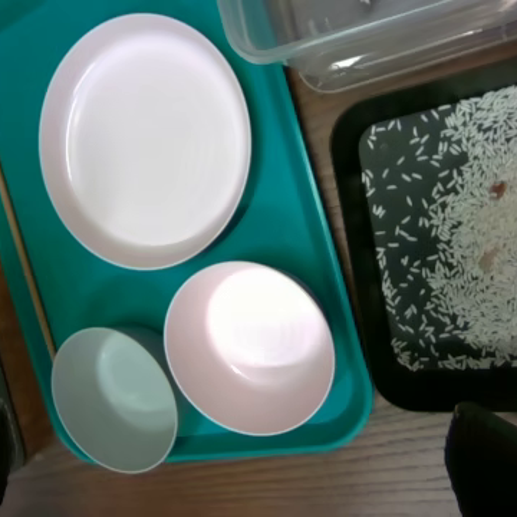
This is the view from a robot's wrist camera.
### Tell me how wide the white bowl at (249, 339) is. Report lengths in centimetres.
12

